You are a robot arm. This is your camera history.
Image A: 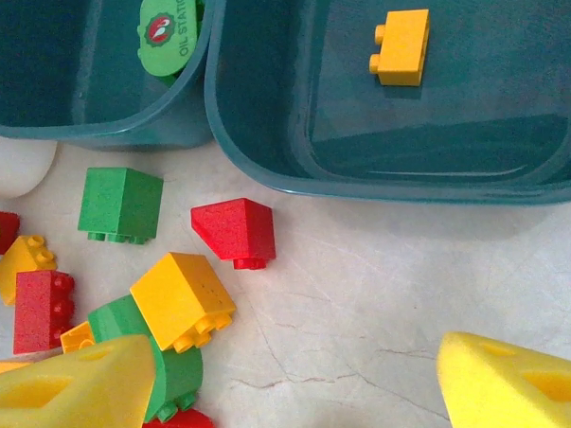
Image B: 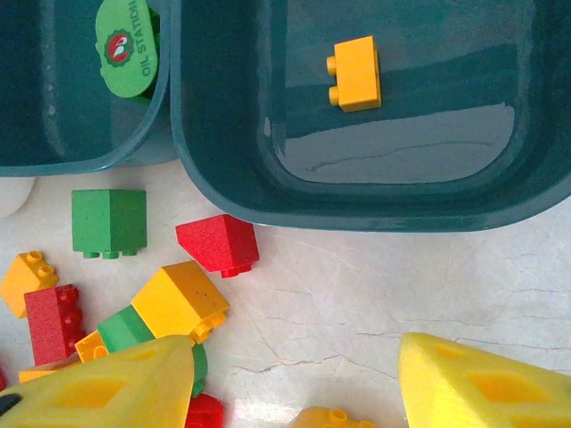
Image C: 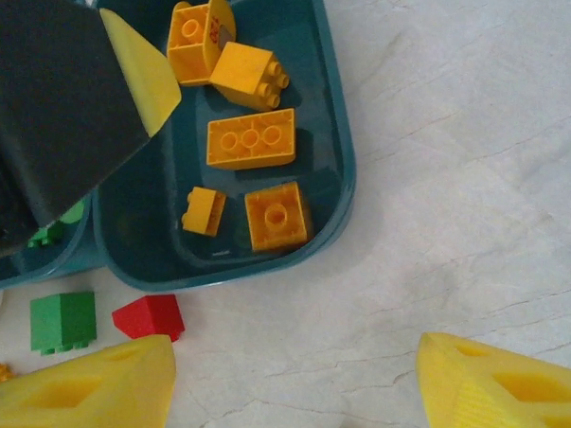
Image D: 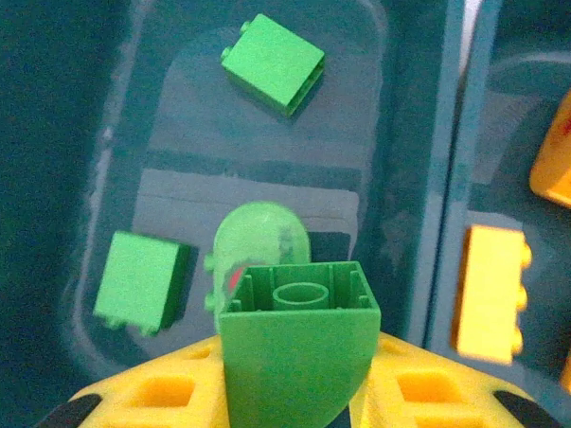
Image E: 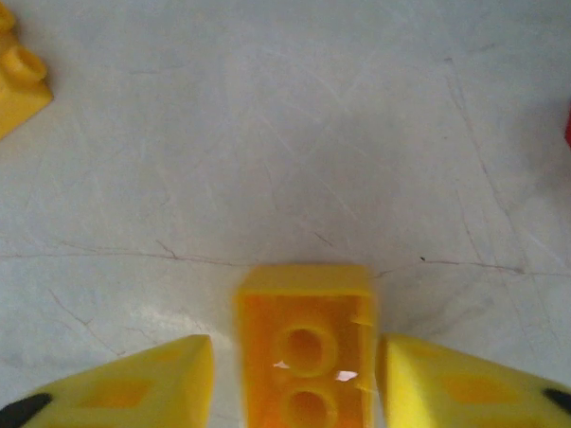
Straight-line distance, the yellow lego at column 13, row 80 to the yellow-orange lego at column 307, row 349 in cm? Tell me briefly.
Best guess: 10.0 centimetres.
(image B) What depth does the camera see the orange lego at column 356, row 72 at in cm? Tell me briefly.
Estimated at 18.1 centimetres.
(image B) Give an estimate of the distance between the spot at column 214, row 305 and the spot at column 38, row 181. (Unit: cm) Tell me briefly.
Around 18.4 centimetres.
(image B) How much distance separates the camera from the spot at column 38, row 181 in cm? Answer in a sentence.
It's 28.8 centimetres away.
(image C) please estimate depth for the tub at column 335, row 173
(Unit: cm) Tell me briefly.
Close to 24.8 centimetres.
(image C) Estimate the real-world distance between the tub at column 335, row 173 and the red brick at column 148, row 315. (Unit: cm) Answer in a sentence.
I'd say 15.6 centimetres.
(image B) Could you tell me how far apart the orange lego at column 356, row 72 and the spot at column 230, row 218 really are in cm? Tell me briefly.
About 9.8 centimetres.
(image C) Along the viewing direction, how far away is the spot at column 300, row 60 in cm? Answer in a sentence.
Its depth is about 27.2 centimetres.
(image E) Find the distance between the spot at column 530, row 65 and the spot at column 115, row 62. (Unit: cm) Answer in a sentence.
It comes to 10.9 centimetres.
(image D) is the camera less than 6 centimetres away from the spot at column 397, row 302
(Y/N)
N
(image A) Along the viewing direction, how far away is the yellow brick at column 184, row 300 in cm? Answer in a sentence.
It's 18.3 centimetres away.
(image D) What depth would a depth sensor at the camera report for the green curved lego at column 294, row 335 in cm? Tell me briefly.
Somewhere near 7.2 centimetres.
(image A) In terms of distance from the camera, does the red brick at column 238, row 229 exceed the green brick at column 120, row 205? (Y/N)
N
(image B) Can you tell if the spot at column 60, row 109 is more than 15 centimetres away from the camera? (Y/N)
Y
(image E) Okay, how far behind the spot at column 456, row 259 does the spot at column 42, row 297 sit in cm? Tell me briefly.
Estimated 2.1 centimetres.
